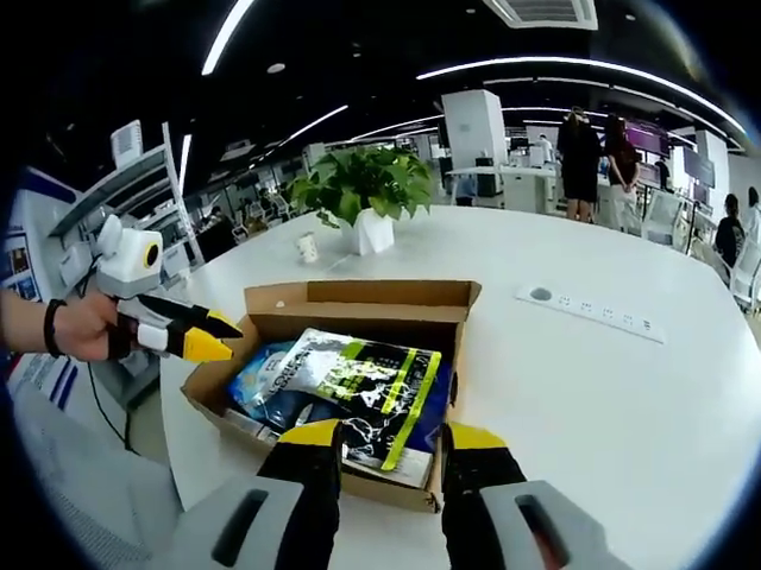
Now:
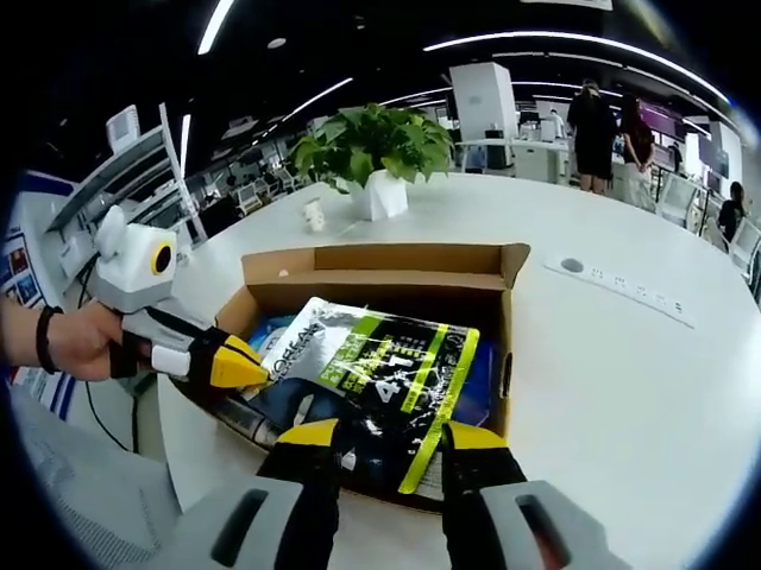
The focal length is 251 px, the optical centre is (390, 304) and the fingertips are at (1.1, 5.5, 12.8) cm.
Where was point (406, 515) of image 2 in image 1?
[395, 516]
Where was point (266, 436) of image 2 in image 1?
[267, 440]
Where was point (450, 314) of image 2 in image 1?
[419, 340]
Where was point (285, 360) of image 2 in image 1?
[284, 376]
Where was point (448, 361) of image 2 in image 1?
[417, 376]
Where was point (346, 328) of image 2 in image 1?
[336, 352]
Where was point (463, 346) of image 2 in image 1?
[428, 364]
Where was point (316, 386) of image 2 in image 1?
[314, 396]
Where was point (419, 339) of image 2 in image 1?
[394, 359]
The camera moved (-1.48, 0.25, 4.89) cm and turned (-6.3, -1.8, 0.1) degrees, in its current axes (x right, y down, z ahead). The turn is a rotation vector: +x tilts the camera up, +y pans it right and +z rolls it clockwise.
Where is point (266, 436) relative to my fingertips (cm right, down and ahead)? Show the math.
Same point in image 1: (267, 440)
Lens distortion: too large to triangulate
Depth: about 17.7 cm
Right of the camera: about -10.7 cm
Down from the camera: about 11.4 cm
From the fingertips = (right, down, depth) - fingertips = (-10.7, 11.4, 17.7) - (1.1, 5.5, 12.8) = (-11.8, 5.9, 4.9) cm
Is that point where the fingertips would close? no
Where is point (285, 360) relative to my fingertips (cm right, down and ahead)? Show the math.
Same point in image 1: (284, 376)
Lens distortion: too large to triangulate
Depth: about 18.6 cm
Right of the camera: about -8.4 cm
Down from the camera: about 4.5 cm
From the fingertips = (right, down, depth) - fingertips = (-8.4, 4.5, 18.6) - (1.1, 5.5, 12.8) = (-9.5, -1.0, 5.8) cm
Is that point where the fingertips would close? no
